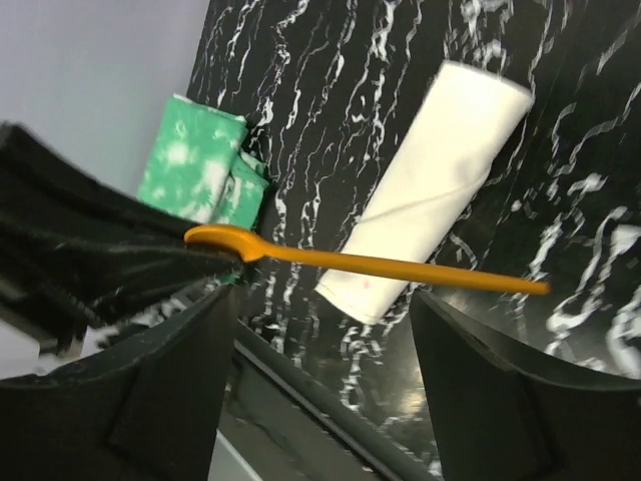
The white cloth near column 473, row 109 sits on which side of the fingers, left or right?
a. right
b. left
a
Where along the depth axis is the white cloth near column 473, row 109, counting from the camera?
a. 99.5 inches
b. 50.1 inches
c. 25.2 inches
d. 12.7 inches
d
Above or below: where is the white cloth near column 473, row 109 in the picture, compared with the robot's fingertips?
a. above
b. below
a
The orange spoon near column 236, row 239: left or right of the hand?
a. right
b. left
b
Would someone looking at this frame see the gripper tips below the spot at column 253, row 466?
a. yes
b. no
b
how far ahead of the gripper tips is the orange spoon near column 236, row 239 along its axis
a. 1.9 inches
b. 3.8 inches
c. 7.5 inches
a
